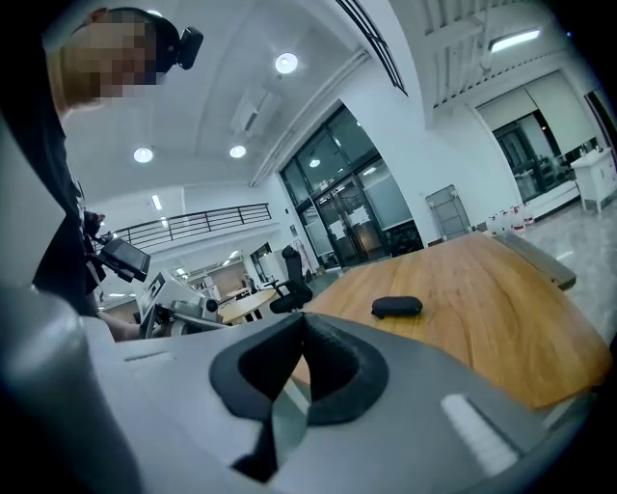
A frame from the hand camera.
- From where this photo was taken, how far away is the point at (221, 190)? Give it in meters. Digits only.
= 5.11
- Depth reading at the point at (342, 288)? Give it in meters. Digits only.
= 0.85
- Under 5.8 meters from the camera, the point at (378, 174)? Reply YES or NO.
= YES.
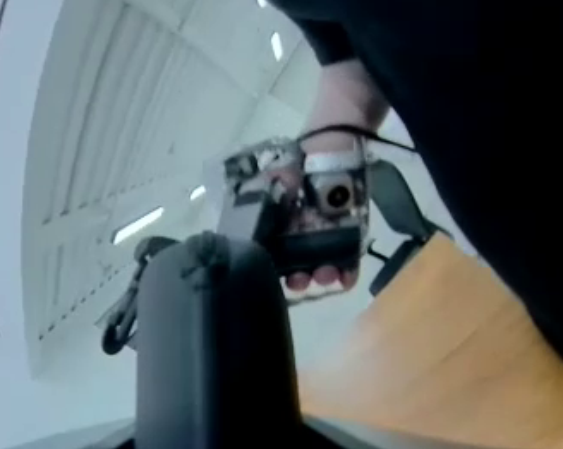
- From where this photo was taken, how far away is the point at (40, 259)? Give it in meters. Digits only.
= 1.47
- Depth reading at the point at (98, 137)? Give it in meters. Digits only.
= 1.91
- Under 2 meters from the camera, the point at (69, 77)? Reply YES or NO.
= YES.
